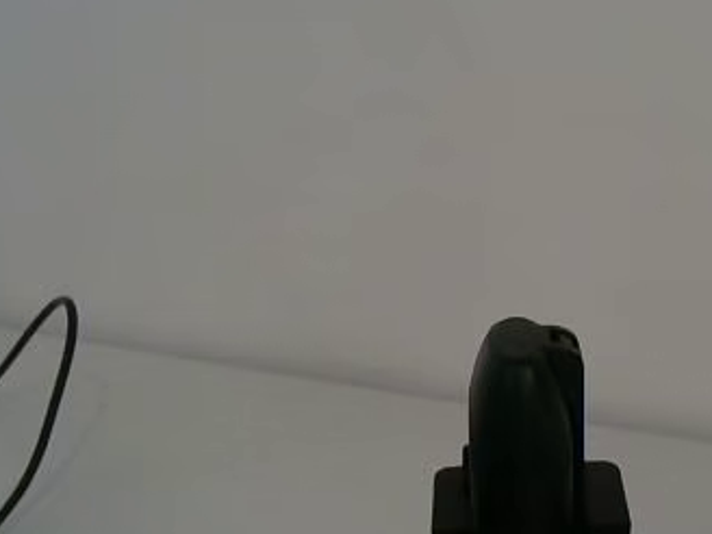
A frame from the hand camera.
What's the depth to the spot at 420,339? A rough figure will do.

Roughly 50 centimetres

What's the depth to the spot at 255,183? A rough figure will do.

Roughly 50 centimetres

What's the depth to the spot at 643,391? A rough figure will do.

Roughly 46 centimetres

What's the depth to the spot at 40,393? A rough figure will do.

Roughly 48 centimetres

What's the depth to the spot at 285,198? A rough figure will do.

Roughly 50 centimetres

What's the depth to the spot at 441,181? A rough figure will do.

Roughly 46 centimetres

